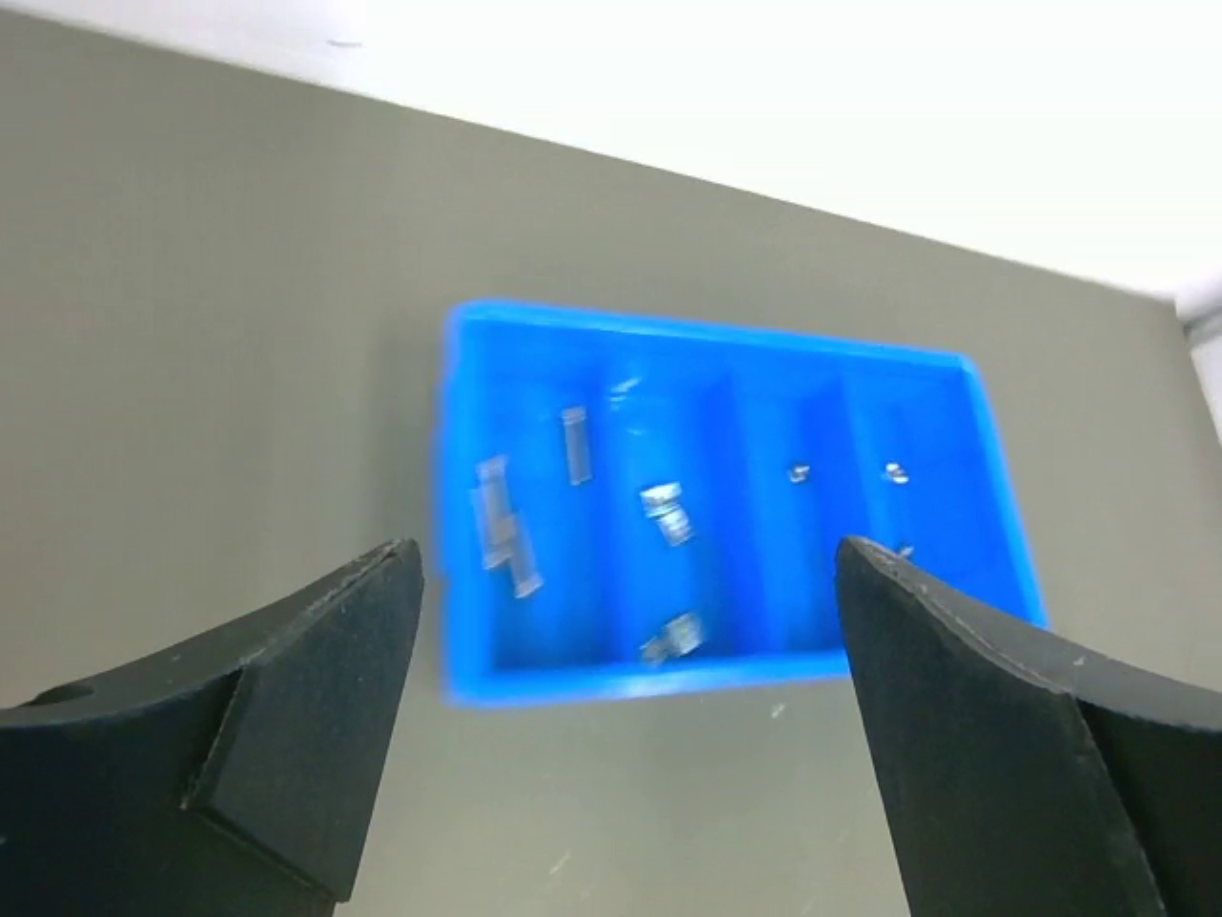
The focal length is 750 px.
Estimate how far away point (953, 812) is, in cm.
9.4
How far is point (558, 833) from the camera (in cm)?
39.0
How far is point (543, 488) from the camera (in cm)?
44.9
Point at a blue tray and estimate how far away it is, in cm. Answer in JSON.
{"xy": [799, 440], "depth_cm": 52.5}
